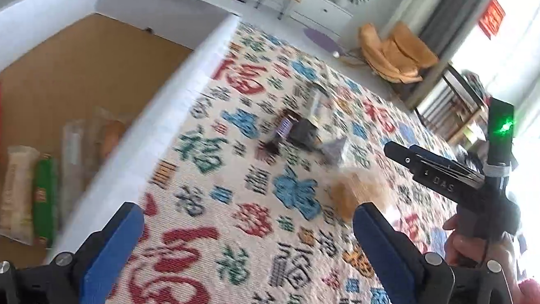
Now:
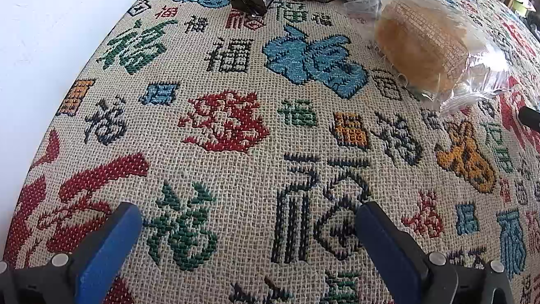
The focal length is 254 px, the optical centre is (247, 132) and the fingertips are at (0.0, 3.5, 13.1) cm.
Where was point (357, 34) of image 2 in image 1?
[322, 180]
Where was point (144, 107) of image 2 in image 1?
[214, 201]
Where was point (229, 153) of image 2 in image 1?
[255, 236]
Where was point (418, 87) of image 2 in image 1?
[344, 220]
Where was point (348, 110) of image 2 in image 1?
[307, 226]
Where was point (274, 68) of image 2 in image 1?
[278, 195]
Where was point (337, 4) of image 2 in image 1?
[317, 153]
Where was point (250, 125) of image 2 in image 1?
[265, 225]
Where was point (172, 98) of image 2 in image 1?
[229, 200]
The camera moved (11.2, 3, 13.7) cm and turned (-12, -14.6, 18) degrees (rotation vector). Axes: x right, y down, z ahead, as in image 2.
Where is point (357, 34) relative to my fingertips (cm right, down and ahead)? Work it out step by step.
Match in image 1: (322, 180)
Lens distortion: too large to triangulate
Depth by eye ≈ 18.8 cm
Right of the camera ≈ 9.3 cm
Down from the camera ≈ -8.2 cm
From the fingertips = (right, down, depth) - fingertips = (9.3, -8.2, 18.8) - (0.0, 3.5, 13.1) = (9.3, -11.7, 5.7) cm
Is that point where the fingertips would close? no
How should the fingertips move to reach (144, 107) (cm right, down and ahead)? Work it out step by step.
Match in image 1: (214, 201)
Lens distortion: small
Corrected for the turn = (214, 201) rotated by (12, 14.6, -18) degrees = (292, 144)
Disparity in x = 292 - 144 = 148 px
Pixels from centre = 292 - 247 = 45 px
Depth = (focal length * move right - pixels from centre * move ahead) / disparity = (254 * 11.2 - 45 * 13.7) / 148 = (2844.8 - 616.5) / 148 = 2228.3 / 148 = 15.1 cm
Right of the camera ≈ -6.5 cm
Down from the camera ≈ -1.5 cm
From the fingertips = (right, down, depth) - fingertips = (-6.5, -1.5, 15.1) - (0.0, 3.5, 13.1) = (-6.5, -5.0, 2.0) cm
Is that point where the fingertips would close? no
